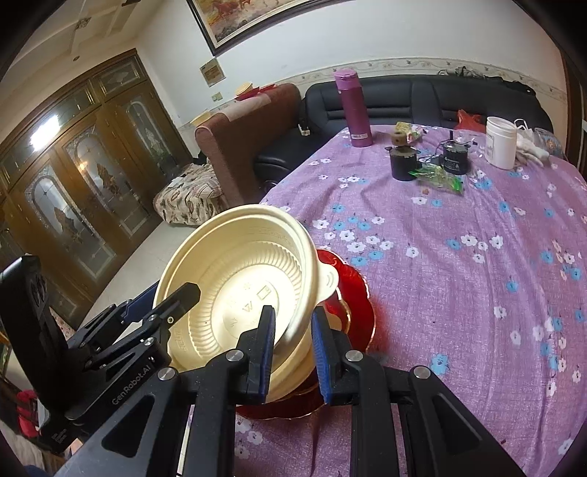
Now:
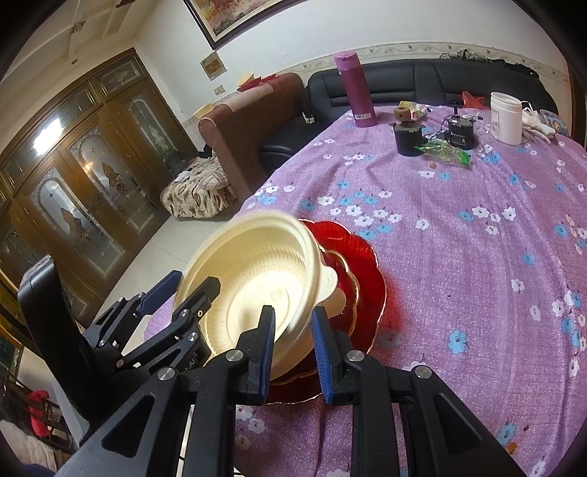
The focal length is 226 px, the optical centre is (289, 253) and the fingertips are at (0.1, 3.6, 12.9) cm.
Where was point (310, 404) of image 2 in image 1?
[304, 419]
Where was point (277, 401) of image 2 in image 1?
[274, 417]
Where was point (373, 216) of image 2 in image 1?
[365, 242]
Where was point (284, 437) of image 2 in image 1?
[281, 447]
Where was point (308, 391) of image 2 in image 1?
[303, 408]
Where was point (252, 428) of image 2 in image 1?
[251, 439]
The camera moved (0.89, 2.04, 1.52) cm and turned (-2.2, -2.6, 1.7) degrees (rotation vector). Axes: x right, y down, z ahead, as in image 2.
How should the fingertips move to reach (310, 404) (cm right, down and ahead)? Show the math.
Same point in image 1: (304, 419)
Lens distortion: too large to triangulate
Depth by eye ≈ 16.4 cm
Right of the camera ≈ 1.8 cm
Down from the camera ≈ 13.1 cm
From the fingertips = (right, down, depth) - fingertips = (1.8, 13.1, 16.4) - (0.1, 3.6, 12.9) = (1.7, 9.5, 3.5) cm
Between the fingers? no
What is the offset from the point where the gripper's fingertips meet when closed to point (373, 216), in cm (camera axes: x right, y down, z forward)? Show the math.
Same point in image 1: (365, 242)
Lens distortion: too large to triangulate
Depth by eye ≈ 30.0 cm
Right of the camera ≈ 11.8 cm
Down from the camera ≈ -5.2 cm
From the fingertips = (right, down, depth) - fingertips = (11.8, -5.2, 30.0) - (0.1, 3.6, 12.9) = (11.7, -8.8, 17.1) cm
Between the fingers? no
